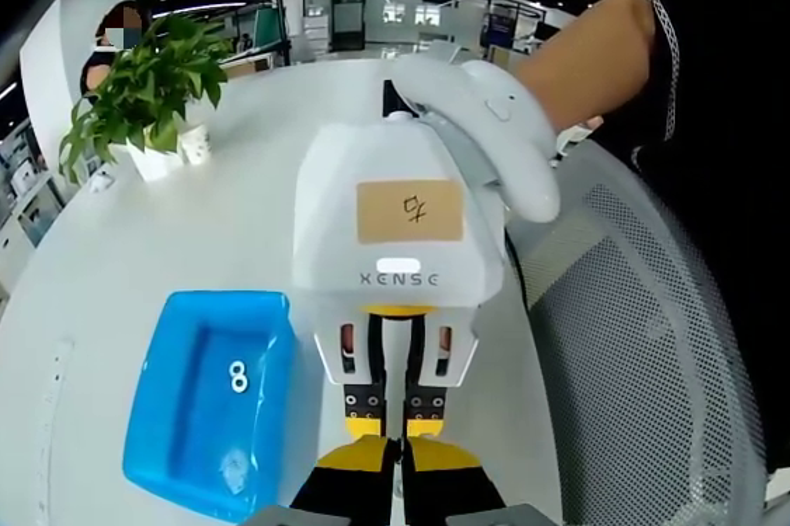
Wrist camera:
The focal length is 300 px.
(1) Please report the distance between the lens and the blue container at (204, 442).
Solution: Around 18.5 cm.
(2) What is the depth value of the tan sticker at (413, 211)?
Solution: Somewhere near 6.9 cm.
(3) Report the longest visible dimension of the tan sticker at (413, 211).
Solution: It comes to about 2.5 cm.
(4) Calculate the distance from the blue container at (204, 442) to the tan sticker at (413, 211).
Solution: I'd say 24.0 cm.
